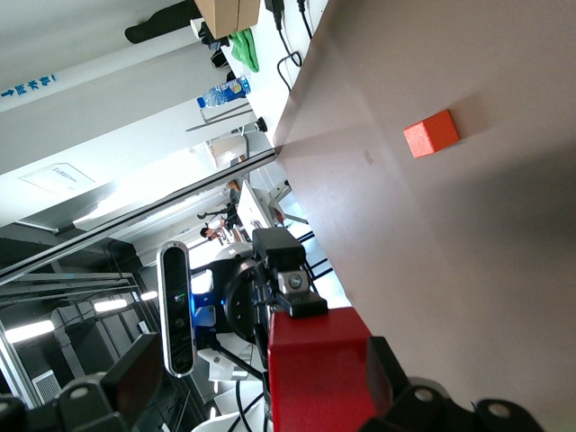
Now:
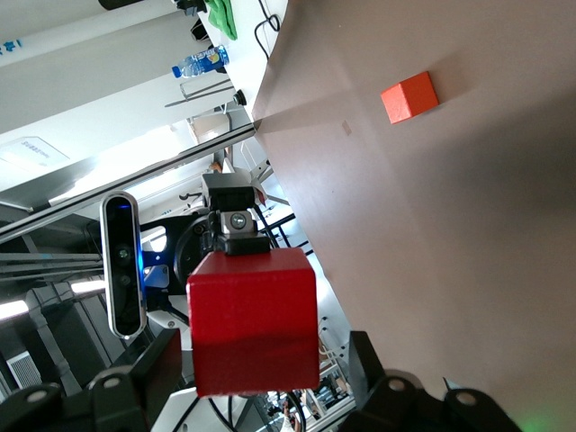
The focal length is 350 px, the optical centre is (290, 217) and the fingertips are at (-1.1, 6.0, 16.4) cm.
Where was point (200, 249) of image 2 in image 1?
[249, 296]
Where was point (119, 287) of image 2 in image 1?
[174, 329]
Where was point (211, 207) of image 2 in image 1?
[268, 265]
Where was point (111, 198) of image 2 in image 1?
[167, 248]
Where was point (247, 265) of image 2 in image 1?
[312, 328]
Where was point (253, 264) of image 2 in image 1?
[316, 326]
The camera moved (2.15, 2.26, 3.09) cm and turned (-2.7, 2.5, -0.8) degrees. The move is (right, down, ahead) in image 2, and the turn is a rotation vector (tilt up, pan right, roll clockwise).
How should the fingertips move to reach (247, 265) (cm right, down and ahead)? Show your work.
Same point in image 1: (312, 328)
Lens distortion: small
Without the rotation = (312, 328) rotated by (2.7, -2.5, 0.8) degrees = (295, 310)
Disparity in x = 295 - 247 = 48 px
Pixels from centre = 295 - 290 = 5 px
Depth = (focal length · move right - pixels from centre · move ahead) / disparity = (350 · 2.15 - 5 · 3.09) / 48 = (752.5 - 15.45) / 48 = 737.05 / 48 = 15.4 cm
Right of the camera = (x - centre x) · depth / focal length = (247 - 290) · 15.4 / 350 = -1.9 cm
Down from the camera = (y - centre y) · depth / focal length = (265 - 217) · 15.4 / 350 = 2.1 cm
Offset = (right, down, depth) - fingertips = (-1.9, 2.1, 15.4) - (-1.1, 6.0, 16.4) = (-0.8, -3.9, -1.0) cm
Between the fingers? no
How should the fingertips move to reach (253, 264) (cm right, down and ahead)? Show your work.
Same point in image 1: (316, 326)
Lens distortion: small
Without the rotation = (316, 326) rotated by (2.7, -2.5, 0.8) degrees = (299, 308)
Disparity in x = 299 - 253 = 46 px
Pixels from centre = 299 - 290 = 9 px
Depth = (focal length · move right - pixels from centre · move ahead) / disparity = (350 · 2.15 - 9 · 3.09) / 46 = (752.5 - 27.81) / 46 = 724.69 / 46 = 15.8 cm
Right of the camera = (x - centre x) · depth / focal length = (253 - 290) · 15.8 / 350 = -1.7 cm
Down from the camera = (y - centre y) · depth / focal length = (264 - 217) · 15.8 / 350 = 2.1 cm
Offset = (right, down, depth) - fingertips = (-1.7, 2.1, 15.8) - (-1.1, 6.0, 16.4) = (-0.6, -3.9, -0.6) cm
Between the fingers? no
